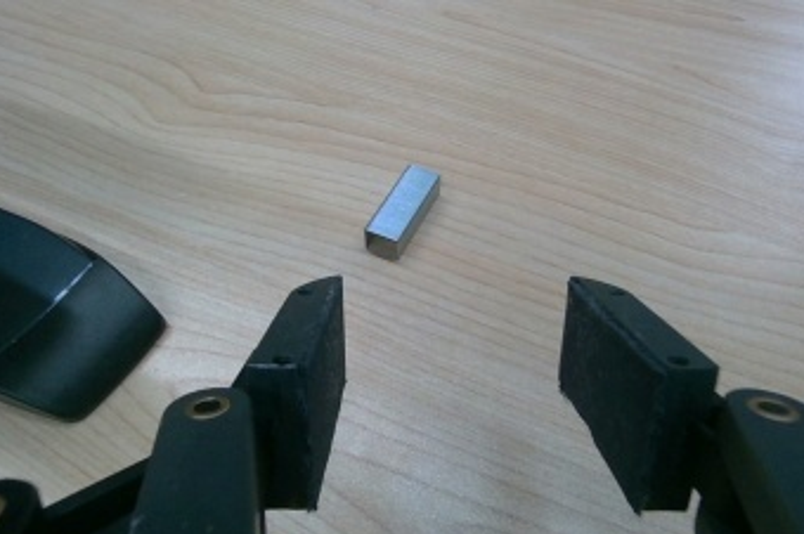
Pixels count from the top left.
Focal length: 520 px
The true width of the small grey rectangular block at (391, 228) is 1.4 cm.
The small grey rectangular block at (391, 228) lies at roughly 17.0 cm from the camera.
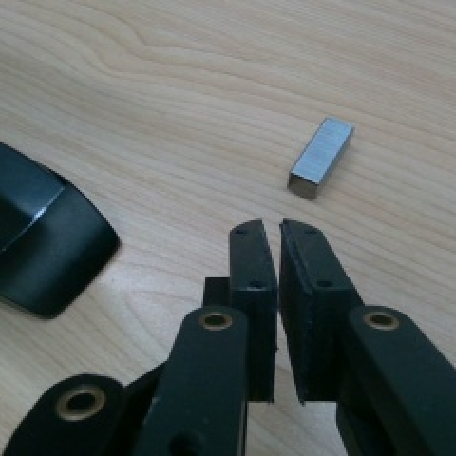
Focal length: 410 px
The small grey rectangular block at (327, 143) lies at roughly 16.5 cm from the camera.
